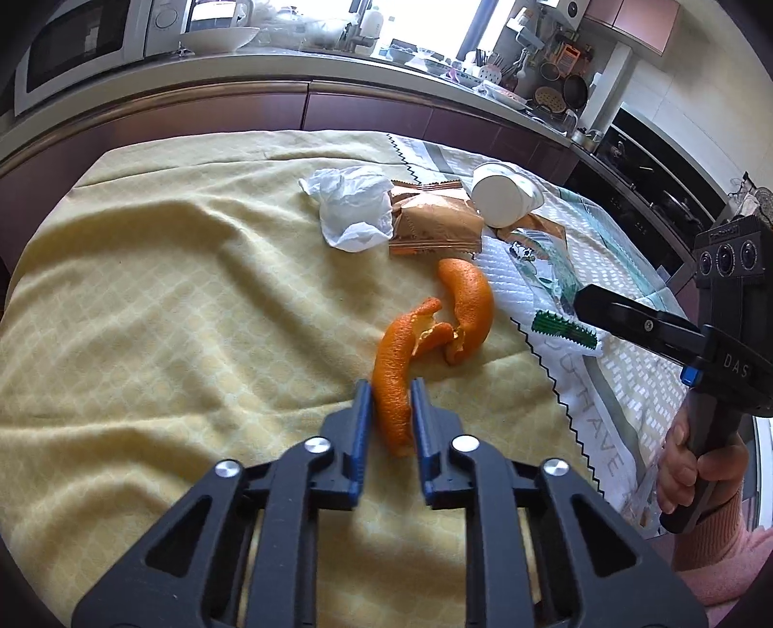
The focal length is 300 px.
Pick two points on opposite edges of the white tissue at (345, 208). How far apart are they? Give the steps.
Real size ≈ 5.2 cm
Edges: (320, 220), (391, 188)
Size in pixels = sqrt((391 - 320)^2 + (220 - 188)^2) = 78 px
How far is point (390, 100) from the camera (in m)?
0.540
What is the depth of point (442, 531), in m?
0.096
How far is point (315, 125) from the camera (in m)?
0.500
